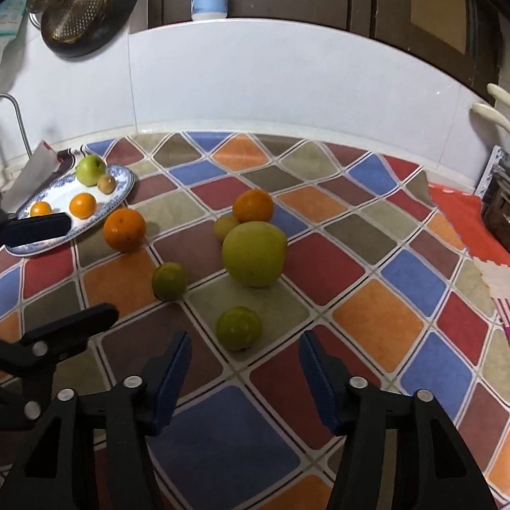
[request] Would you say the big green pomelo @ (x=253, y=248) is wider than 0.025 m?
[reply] Yes.
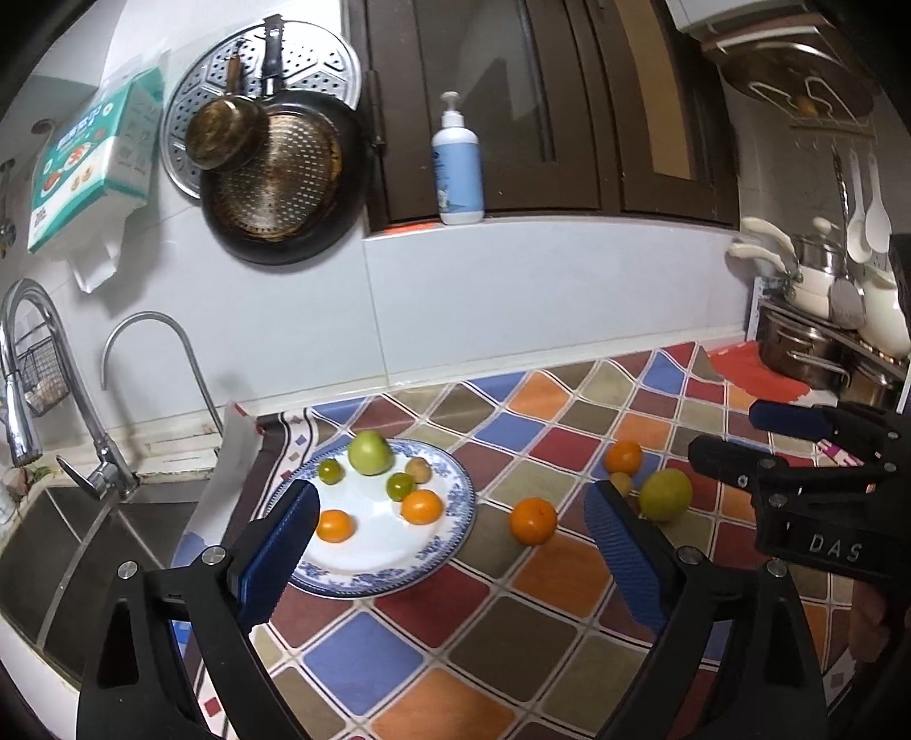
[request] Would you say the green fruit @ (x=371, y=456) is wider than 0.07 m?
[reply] No.
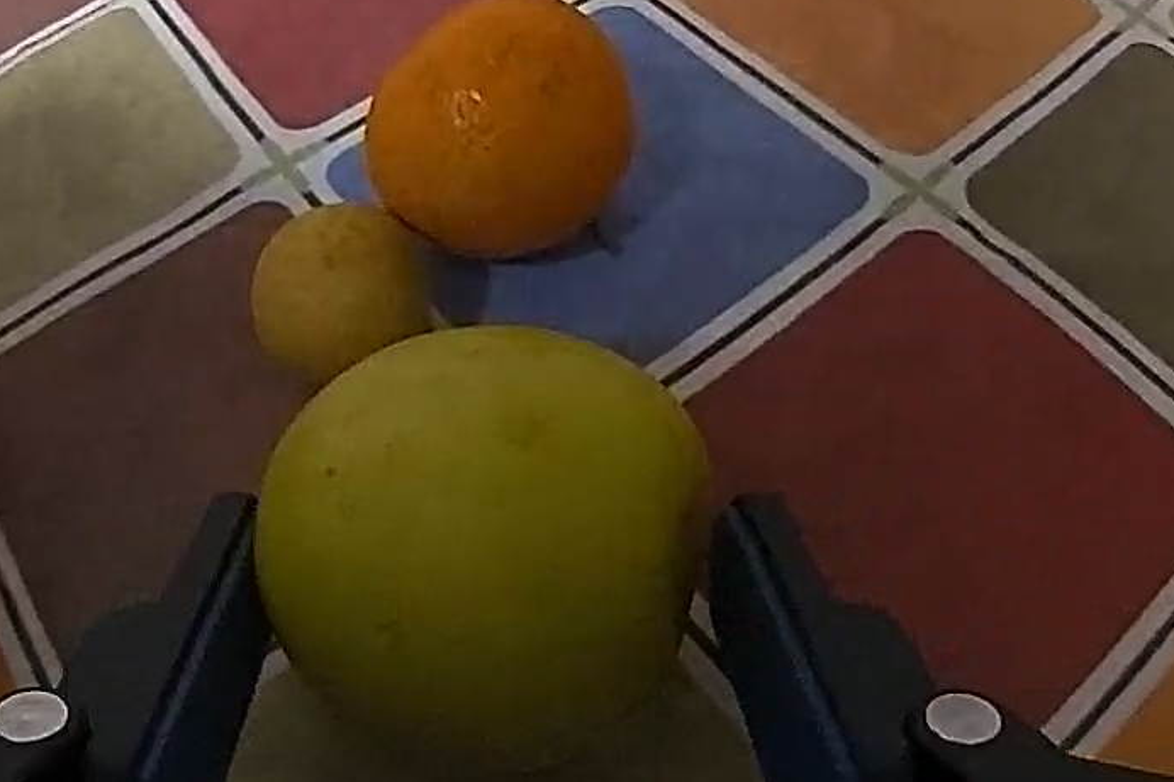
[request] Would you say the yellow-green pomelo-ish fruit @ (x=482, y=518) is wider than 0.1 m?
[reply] No.
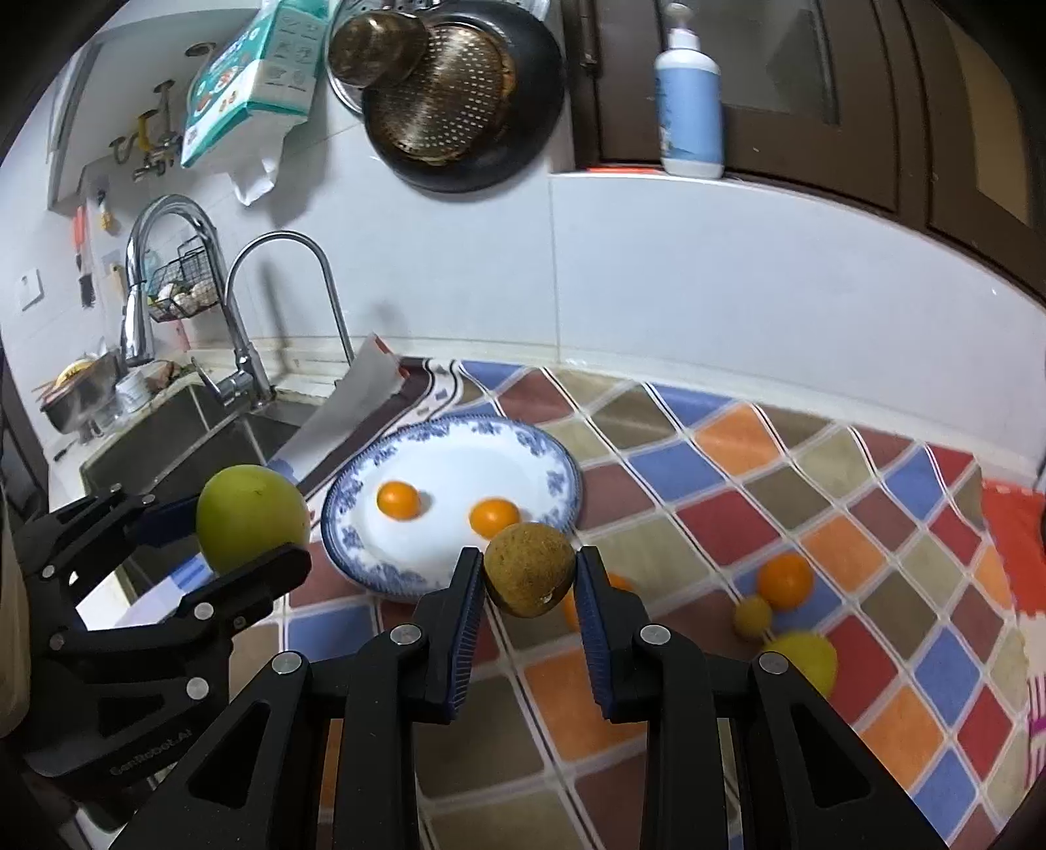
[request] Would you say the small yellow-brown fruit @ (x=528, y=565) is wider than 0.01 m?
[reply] Yes.
